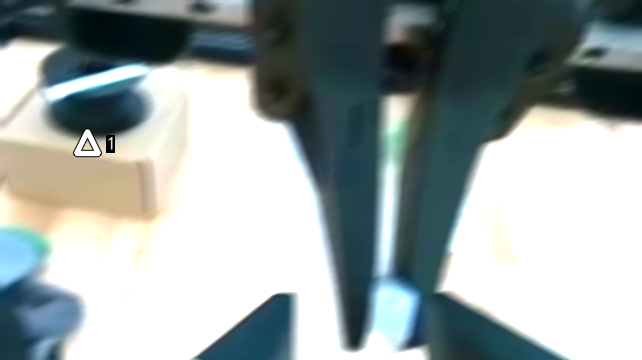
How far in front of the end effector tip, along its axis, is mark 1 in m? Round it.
0.28 m or so.
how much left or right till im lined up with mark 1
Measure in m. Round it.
It comes to 0.15 m left.
